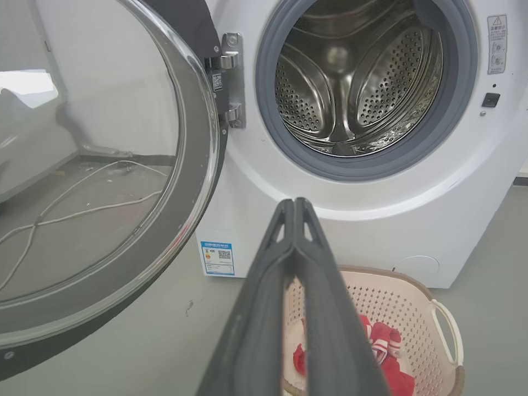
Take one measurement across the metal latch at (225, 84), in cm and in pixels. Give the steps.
Physical size ≈ 12.8 cm
Opposite edges: (223, 35), (227, 124)
Apparent size = √((227 − 223)² + (124 − 35)²) = 89 px
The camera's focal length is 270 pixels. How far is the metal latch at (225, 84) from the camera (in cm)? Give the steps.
Distance from the camera = focal length × physical size ÷ apparent size = 270 × 12.8 ÷ 89 = 38.8 cm
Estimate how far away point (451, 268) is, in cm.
62.5
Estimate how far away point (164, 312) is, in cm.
61.2
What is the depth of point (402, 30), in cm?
70.8
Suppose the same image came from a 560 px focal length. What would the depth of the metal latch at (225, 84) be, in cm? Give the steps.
Distance from the camera = focal length × physical size ÷ apparent size = 560 × 12.8 ÷ 89 = 80.5 cm
